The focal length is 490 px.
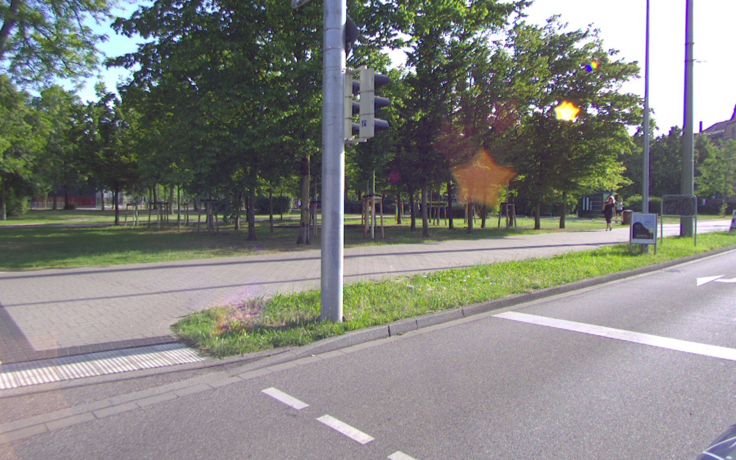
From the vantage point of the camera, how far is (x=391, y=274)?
9.07 metres

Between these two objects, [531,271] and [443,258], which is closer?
[531,271]

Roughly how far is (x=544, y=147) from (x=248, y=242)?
16.7m

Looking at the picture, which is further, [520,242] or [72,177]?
[72,177]

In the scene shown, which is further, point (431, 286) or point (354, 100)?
point (431, 286)

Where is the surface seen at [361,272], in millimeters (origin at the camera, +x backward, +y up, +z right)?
(-9341, -762, -129)

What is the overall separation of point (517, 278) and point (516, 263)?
135 cm

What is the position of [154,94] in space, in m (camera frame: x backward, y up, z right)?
(-12.66, 3.50, -5.76)

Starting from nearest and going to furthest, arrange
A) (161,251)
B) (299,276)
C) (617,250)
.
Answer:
1. (299,276)
2. (161,251)
3. (617,250)

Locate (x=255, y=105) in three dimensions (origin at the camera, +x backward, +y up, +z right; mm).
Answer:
(-13222, 3319, -3104)

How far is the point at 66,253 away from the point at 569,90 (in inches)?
915

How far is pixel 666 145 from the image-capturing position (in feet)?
237

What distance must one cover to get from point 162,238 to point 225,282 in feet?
30.6

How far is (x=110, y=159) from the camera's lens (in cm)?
2441

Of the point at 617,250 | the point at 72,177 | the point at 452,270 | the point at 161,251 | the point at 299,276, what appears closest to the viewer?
the point at 299,276

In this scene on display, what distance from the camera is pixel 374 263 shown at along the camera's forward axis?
10.5 m

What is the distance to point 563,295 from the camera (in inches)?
342

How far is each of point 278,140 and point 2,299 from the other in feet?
24.3

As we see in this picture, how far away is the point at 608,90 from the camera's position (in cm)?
2393

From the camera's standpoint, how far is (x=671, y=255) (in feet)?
46.7

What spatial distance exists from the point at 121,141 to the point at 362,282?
21114mm

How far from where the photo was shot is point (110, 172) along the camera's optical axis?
2427cm

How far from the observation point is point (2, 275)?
7849 mm
